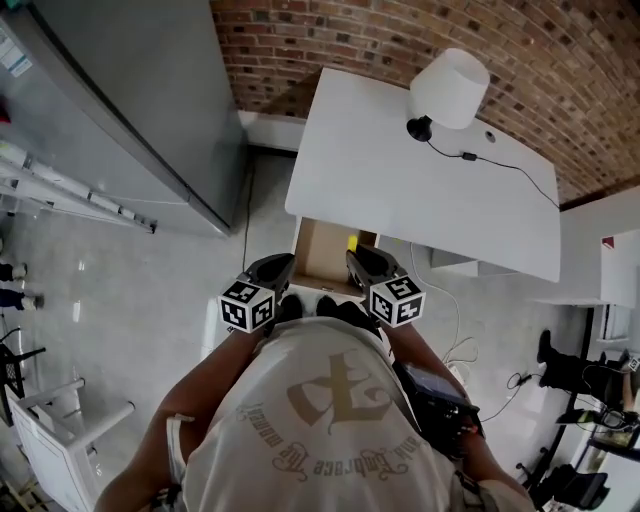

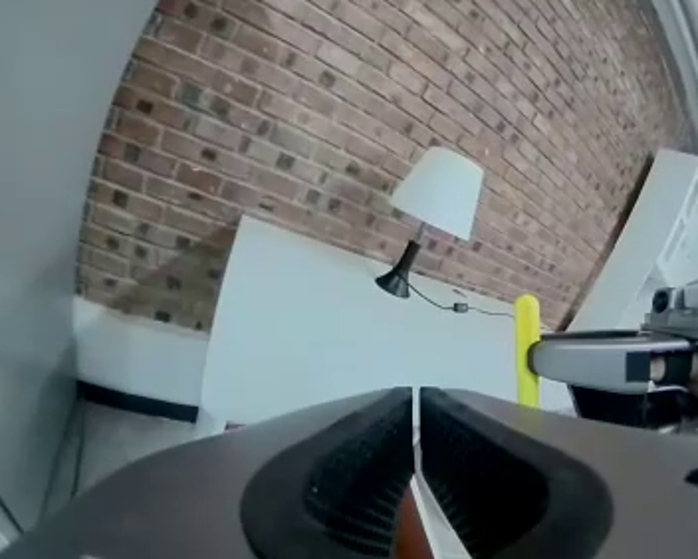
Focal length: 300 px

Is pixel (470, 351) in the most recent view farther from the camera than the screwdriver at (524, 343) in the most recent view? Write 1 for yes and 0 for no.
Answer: 1
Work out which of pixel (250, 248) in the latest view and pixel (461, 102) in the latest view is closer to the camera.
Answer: Pixel (250, 248) in the latest view.
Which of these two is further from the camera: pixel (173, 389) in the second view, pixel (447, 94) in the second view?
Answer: Pixel (173, 389) in the second view.
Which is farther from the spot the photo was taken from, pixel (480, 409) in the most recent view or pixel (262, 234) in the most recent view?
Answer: Pixel (262, 234) in the most recent view.
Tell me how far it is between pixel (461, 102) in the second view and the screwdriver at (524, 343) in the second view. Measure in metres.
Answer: ~0.855m.
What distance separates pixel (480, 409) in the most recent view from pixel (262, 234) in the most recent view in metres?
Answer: ~0.694m.
